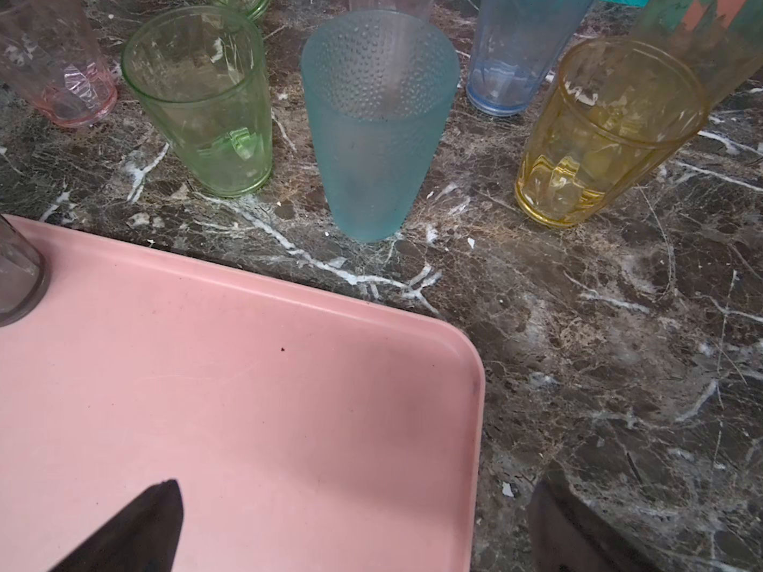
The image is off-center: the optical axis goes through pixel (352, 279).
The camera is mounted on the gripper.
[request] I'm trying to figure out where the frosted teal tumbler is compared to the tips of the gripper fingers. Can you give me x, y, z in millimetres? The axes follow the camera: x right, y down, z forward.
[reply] [15, -180, 108]
